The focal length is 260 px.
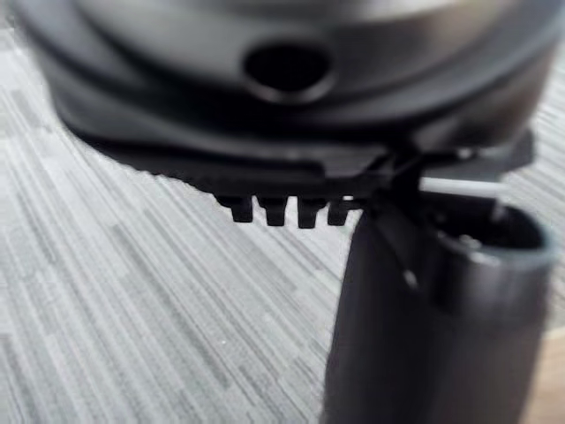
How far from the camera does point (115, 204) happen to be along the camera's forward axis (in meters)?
0.639

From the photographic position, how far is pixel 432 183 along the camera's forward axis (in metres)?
0.045

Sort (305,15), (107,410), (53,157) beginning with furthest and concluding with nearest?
(53,157) > (107,410) > (305,15)

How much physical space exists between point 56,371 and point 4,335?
13.0 centimetres

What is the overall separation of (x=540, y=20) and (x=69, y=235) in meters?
0.768

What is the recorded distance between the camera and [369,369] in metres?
0.057

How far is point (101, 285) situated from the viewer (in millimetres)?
529

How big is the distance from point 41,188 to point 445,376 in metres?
0.896

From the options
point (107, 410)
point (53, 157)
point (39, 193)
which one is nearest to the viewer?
point (107, 410)

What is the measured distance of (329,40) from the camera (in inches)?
1.42

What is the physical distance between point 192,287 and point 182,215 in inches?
7.45

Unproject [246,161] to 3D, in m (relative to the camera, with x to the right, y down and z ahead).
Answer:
(-0.008, -0.012, 0.046)

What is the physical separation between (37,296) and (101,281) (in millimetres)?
115

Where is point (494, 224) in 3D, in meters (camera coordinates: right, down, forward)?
(0.036, -0.001, 0.047)

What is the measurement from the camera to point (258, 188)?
62 mm

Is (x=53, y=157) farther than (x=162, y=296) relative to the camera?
Yes

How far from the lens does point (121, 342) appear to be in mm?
476

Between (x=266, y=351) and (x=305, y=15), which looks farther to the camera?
(x=266, y=351)

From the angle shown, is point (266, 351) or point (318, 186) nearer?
point (318, 186)

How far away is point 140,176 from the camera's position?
0.695 meters

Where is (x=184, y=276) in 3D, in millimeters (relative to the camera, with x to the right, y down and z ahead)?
(-231, 103, 553)

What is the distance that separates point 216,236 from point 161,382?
0.971 feet

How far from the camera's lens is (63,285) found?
1.712ft
